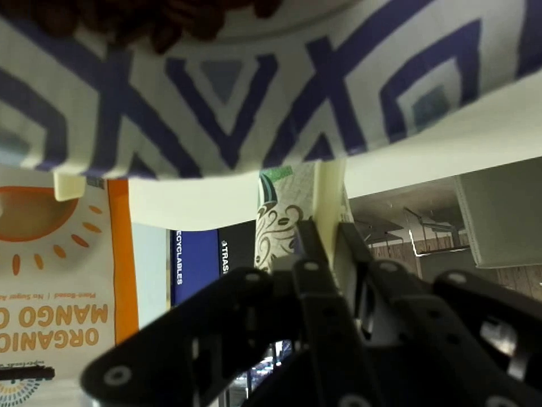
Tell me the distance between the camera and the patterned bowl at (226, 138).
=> 11.5 centimetres
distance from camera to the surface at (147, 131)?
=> 10.5 centimetres
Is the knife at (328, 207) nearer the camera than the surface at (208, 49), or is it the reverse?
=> the surface at (208, 49)
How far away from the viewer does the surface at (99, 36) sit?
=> 9.2 centimetres
